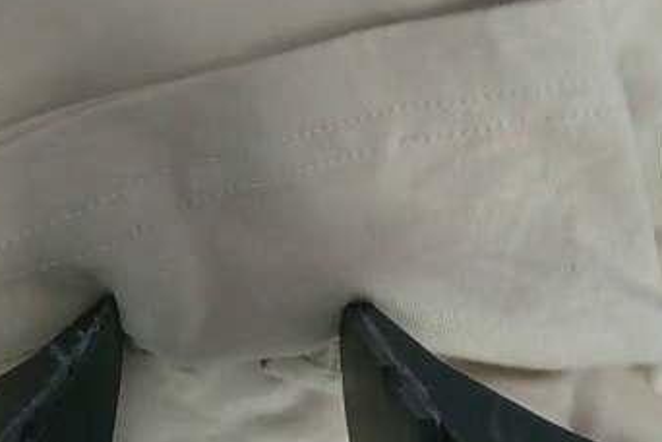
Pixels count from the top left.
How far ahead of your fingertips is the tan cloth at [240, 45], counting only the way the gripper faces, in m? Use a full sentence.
Along the tool axis, the tan cloth at [240, 45] sits beyond the tool tip by 0.037 metres.
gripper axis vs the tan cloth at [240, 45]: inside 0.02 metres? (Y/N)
N.
